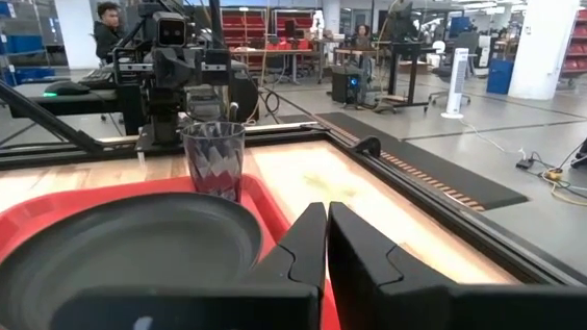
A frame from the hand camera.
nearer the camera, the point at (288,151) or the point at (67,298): the point at (67,298)
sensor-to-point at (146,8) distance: 56.8 cm
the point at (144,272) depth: 35.7 cm
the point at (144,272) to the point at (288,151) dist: 43.4 cm
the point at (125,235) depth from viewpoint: 41.1 cm
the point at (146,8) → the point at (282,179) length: 37.4 cm
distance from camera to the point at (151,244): 40.1 cm
